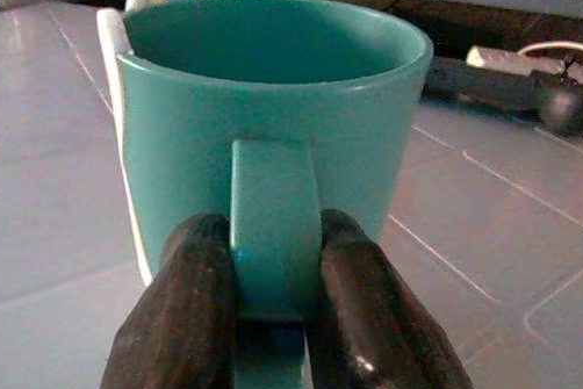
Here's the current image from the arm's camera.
| required jaw opening for the handle near (275, 218) | 1.4 cm |
